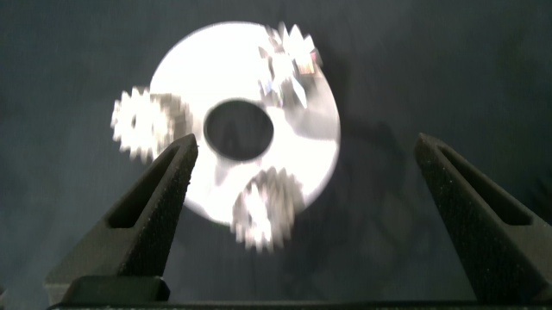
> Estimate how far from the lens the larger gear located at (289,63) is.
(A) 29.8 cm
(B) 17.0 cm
(B) 17.0 cm
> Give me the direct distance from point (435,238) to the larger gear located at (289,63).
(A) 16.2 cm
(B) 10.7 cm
(A) 16.2 cm
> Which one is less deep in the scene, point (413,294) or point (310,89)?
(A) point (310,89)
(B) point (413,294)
(A) point (310,89)
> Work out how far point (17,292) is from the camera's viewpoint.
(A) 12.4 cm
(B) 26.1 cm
(B) 26.1 cm
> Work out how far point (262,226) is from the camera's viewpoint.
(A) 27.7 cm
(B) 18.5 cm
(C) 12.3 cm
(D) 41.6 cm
(B) 18.5 cm
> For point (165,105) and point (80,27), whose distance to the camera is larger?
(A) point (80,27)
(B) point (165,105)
(A) point (80,27)
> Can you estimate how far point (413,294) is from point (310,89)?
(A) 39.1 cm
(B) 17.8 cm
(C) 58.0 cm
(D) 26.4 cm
(B) 17.8 cm
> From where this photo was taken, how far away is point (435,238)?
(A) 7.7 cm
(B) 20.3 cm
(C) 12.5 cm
(B) 20.3 cm
